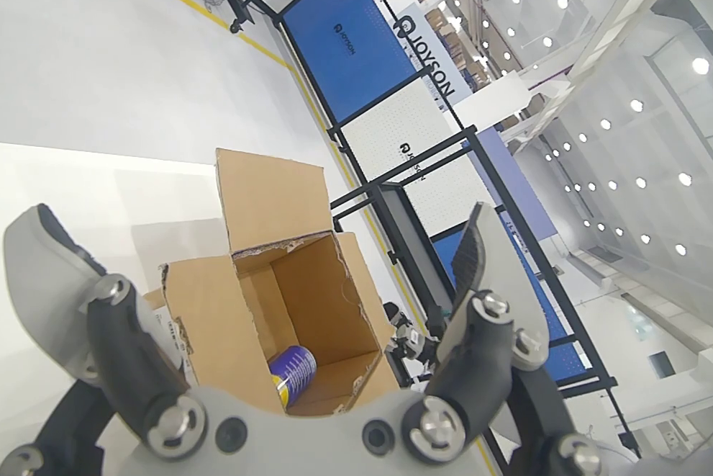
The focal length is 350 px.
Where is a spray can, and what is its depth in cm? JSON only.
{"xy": [293, 371], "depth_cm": 51.3}
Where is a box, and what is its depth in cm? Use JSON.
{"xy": [311, 304], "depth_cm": 65.4}
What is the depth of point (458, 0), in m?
5.218
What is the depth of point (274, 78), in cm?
311.7
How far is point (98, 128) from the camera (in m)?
1.307
